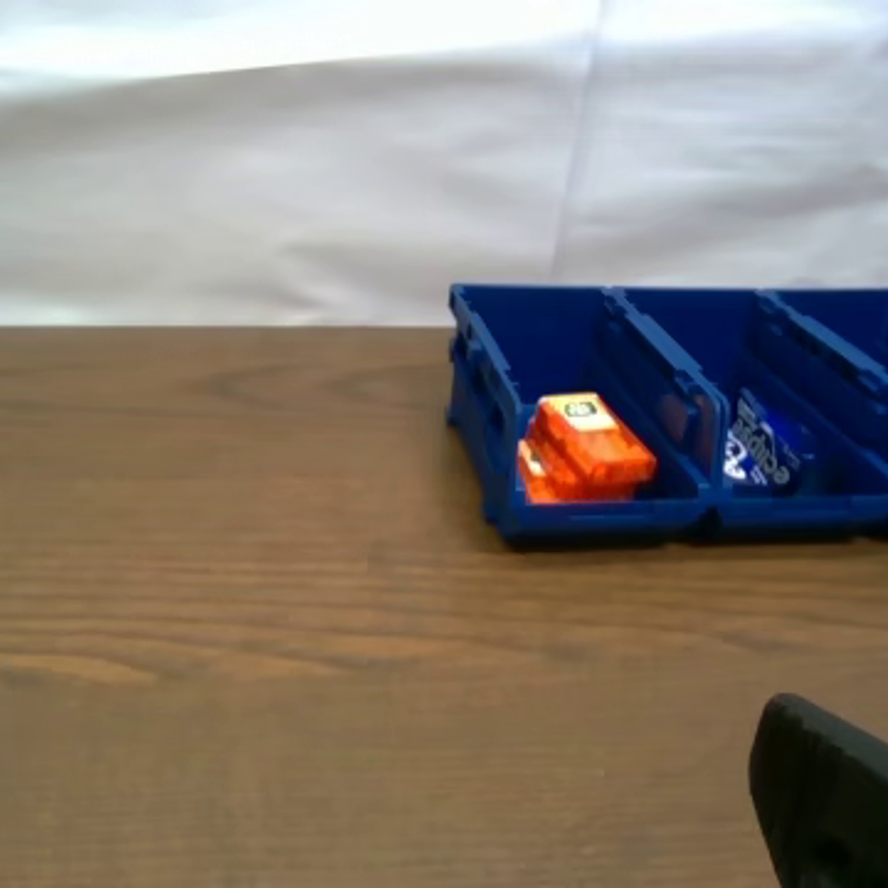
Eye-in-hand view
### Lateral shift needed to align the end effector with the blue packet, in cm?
20.3 centimetres right

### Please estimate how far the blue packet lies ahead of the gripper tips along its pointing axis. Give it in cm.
around 32.1 centimetres

